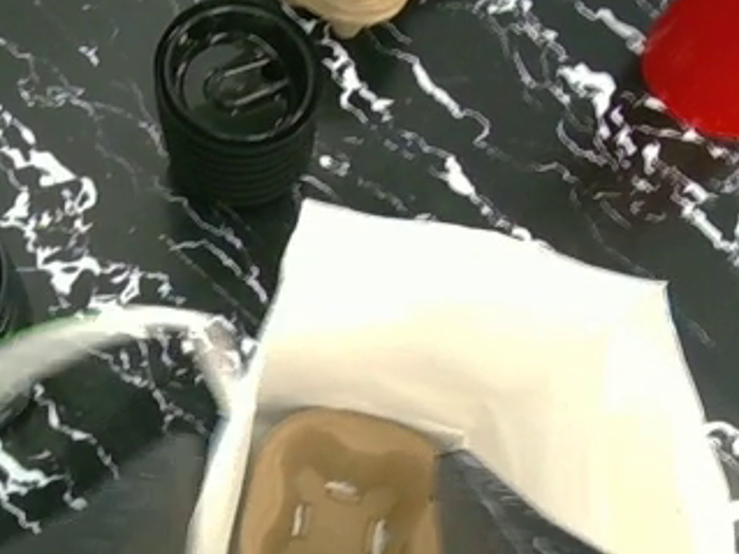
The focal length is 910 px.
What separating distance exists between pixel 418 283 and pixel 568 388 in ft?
0.25

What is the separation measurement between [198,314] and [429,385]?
0.576ft

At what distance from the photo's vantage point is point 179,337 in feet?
1.69

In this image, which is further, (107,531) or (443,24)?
(443,24)

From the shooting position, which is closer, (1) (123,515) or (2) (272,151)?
(1) (123,515)

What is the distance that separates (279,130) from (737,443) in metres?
0.33

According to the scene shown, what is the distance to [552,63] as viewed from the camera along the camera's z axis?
636 mm

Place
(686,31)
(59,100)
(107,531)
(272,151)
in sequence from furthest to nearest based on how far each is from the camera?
(686,31), (59,100), (272,151), (107,531)

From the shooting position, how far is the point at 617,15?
662 millimetres

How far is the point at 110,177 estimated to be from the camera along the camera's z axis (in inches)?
21.50

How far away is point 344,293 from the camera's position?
293 mm

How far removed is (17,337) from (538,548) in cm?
35.0

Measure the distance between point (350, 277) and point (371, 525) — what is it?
0.812 feet

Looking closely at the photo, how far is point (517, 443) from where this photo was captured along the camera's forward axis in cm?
37.8

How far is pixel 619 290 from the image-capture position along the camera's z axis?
0.27 m

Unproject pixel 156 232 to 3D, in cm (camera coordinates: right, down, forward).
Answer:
(-12.7, -2.6, 53.8)

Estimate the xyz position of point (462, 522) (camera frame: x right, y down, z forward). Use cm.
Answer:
(1.3, 3.4, 12.3)

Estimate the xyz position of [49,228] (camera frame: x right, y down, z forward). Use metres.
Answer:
(-0.189, -0.028, 0.527)

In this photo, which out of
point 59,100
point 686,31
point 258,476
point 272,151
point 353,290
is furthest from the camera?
point 686,31

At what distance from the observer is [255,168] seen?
19.57 inches

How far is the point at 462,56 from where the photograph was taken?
0.62 meters

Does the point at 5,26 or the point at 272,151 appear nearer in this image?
the point at 272,151

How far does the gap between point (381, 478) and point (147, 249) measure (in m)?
0.19
